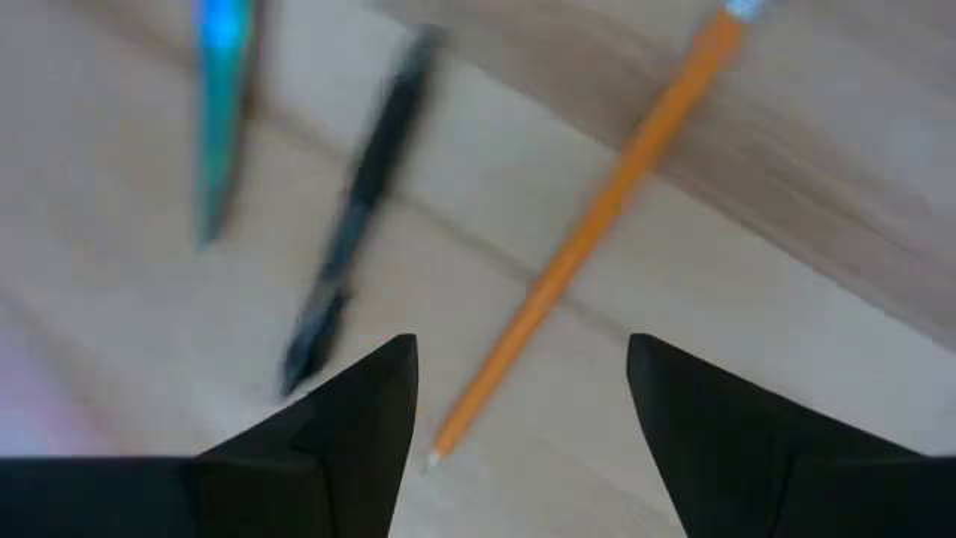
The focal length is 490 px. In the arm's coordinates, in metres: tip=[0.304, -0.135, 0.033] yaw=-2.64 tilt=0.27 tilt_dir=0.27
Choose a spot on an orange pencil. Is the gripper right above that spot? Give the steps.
Orange pencil: at (581, 238)
Where the gripper would land: (550, 299)
Offset right in the picture ≈ 0.008 m
Offset up in the picture ≈ 0.019 m
Picture right, in the arm's axes = (cos(yaw), sin(yaw)) = (cos(-2.64), sin(-2.64)) = (-0.877, -0.481)
Picture up, in the arm's axes = (-sin(yaw), cos(yaw)) = (0.481, -0.877)
Move = offset right × picture right + offset up × picture up = 0.008 × (-0.877, -0.481) + 0.019 × (0.481, -0.877) = (0.002, -0.021) m
Goal = tip + move = (0.304, -0.135) + (0.002, -0.021) = (0.306, -0.156) m
Length of the move = √(0.002² + (-0.021)²) = 0.021 m
Lined up (within 0.02 m)? 0.021 ≥ 0.02, so no
